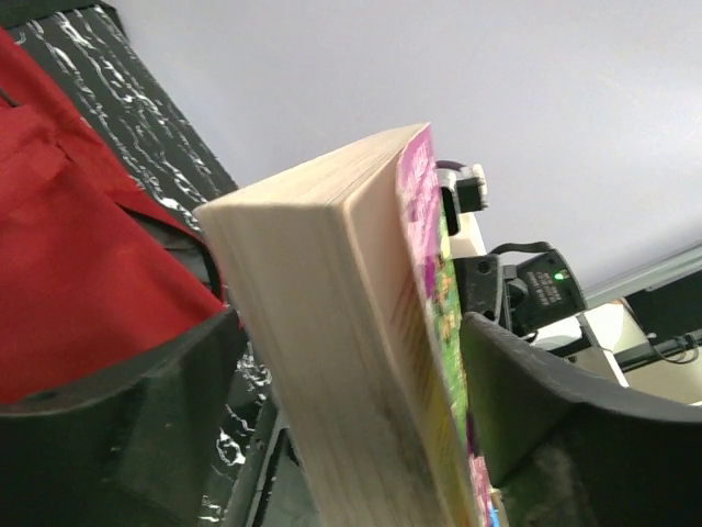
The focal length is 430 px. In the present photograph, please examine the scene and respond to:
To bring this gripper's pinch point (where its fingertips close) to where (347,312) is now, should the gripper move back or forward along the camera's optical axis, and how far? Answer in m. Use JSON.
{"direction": "back", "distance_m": 0.046}

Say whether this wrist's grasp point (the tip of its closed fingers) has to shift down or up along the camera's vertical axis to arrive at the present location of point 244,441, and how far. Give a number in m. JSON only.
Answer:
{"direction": "down", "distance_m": 0.026}

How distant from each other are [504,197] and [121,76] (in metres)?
0.608

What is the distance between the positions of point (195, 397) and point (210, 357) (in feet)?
0.078

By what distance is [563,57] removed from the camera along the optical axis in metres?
0.638

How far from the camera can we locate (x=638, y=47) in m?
0.627

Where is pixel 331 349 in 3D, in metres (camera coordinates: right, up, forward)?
(-0.005, -0.021, 0.109)

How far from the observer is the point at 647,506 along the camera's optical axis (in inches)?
1.62

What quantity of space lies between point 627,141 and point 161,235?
71.5cm

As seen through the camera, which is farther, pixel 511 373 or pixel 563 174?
pixel 563 174

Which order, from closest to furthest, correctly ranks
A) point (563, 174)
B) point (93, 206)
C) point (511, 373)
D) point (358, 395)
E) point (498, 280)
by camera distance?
1. point (511, 373)
2. point (358, 395)
3. point (498, 280)
4. point (93, 206)
5. point (563, 174)

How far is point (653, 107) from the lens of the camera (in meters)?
0.664

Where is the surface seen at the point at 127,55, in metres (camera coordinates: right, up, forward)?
(-0.310, 0.292, 0.584)

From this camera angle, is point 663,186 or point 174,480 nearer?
point 174,480

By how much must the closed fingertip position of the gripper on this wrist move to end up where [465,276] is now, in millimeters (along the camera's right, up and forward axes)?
(73, 14, 120)

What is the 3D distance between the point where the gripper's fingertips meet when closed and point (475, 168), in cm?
19.9

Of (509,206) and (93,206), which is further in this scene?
(509,206)

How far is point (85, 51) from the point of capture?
0.506 meters

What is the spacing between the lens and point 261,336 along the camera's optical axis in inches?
4.45

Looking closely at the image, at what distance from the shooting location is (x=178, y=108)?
651mm

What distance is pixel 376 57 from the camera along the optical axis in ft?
2.139

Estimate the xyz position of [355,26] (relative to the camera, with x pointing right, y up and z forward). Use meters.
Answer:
(0.005, 0.359, 0.633)

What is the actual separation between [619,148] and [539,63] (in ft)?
0.657

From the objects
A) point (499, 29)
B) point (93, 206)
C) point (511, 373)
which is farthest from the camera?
point (499, 29)

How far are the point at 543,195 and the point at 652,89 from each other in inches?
8.55

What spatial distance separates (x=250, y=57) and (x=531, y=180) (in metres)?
0.501

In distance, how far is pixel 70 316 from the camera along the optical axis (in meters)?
0.246
